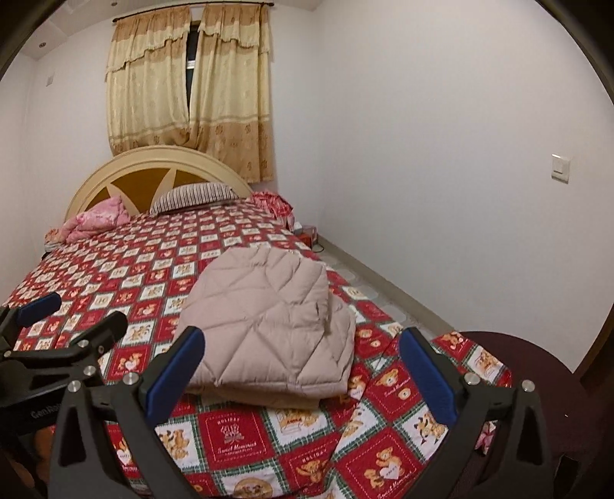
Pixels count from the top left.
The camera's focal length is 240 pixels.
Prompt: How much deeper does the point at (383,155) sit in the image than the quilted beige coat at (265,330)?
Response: 101.4cm

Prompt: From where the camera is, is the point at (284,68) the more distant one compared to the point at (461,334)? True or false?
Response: True

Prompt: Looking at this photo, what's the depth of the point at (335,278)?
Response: 69.8cm

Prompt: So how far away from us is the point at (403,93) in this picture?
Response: 98.7cm

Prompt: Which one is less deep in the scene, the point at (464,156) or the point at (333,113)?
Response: The point at (464,156)

